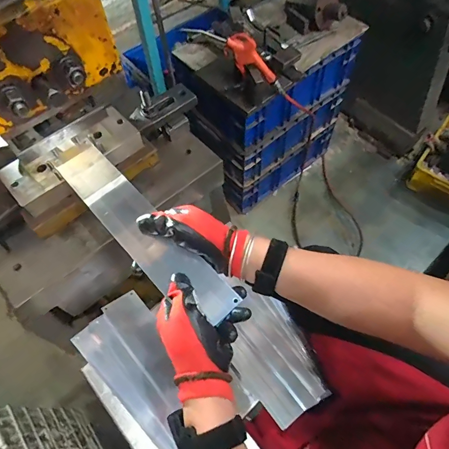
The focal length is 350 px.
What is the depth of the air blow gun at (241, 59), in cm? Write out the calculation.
Edges: (180, 29), (280, 87)
Real span ≈ 25.7 cm
Span in pixels = sqrt((280 - 180)^2 + (87 - 29)^2) = 116 px
Distance from the camera = focal length * real span / span in pixels = 350 * 25.7 / 116 = 77.5 cm
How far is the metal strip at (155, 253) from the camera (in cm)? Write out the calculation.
Edges: (70, 159), (223, 318)
Real span ≈ 27.8 cm
Span in pixels = sqrt((223 - 70)^2 + (318 - 159)^2) = 221 px
Distance from the camera = focal length * real span / span in pixels = 350 * 27.8 / 221 = 44.0 cm
